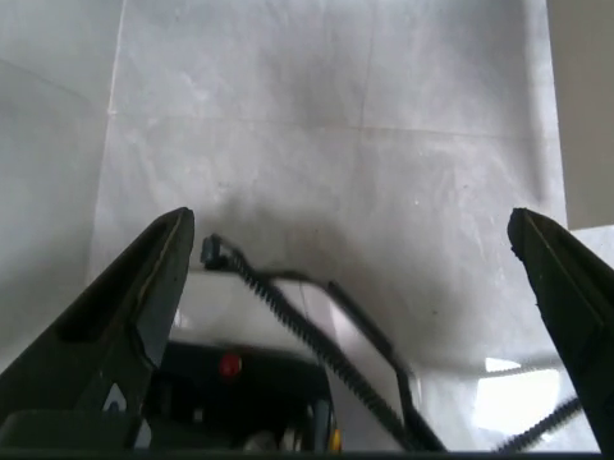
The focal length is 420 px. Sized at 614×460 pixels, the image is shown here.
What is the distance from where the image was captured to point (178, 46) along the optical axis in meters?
0.85

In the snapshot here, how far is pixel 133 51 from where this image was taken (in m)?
0.88

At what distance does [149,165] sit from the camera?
0.87 metres

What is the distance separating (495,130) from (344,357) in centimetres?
43.5

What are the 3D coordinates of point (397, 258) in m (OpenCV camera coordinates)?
(0.155, 0.049, 0.714)

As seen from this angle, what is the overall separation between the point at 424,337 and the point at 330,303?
0.694ft

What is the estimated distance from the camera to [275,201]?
2.559 feet

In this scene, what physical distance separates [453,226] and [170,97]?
1.975 feet

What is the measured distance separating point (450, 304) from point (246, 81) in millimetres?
556

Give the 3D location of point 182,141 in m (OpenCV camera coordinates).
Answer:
(-0.247, -0.177, 0.842)

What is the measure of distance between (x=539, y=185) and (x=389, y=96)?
288 millimetres

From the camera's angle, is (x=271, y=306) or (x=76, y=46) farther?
(x=76, y=46)

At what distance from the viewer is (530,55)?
0.66 meters

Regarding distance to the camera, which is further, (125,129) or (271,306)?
(125,129)

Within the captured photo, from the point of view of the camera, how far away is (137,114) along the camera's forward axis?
87.5 cm

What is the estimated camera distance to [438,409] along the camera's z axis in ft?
2.30

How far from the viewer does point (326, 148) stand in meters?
0.75

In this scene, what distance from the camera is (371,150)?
2.394 ft

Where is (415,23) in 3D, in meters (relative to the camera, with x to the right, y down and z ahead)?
(0.189, -0.360, 0.718)

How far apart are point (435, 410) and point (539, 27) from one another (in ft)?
2.16
